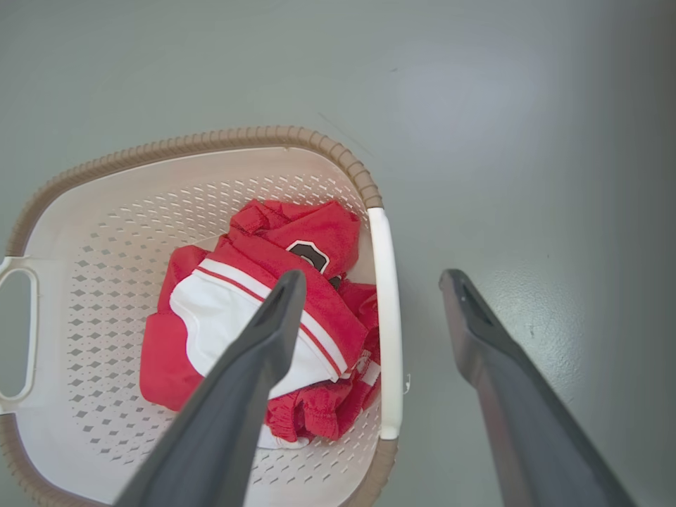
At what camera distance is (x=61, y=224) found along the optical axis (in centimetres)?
27.2

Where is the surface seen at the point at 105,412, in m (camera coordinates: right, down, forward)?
(-0.187, 0.129, 0.285)

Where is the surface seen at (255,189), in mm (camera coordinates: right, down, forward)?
(-65, -51, 281)

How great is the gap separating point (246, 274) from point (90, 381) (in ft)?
0.54

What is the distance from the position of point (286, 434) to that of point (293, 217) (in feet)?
0.53

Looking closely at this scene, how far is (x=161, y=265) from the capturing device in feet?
1.10

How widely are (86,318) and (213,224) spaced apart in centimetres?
12.9

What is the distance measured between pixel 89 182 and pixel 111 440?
196 mm

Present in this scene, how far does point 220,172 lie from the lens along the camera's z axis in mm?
263

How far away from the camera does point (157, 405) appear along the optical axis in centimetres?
31.2

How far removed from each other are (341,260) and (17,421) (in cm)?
26.1

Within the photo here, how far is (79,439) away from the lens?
0.26 m

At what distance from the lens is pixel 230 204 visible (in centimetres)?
29.9

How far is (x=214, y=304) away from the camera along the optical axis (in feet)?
0.89

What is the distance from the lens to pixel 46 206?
0.26m

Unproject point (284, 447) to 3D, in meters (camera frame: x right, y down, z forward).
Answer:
(-0.037, 0.137, 0.244)

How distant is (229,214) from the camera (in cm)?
31.1

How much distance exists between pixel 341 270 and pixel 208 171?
0.412ft
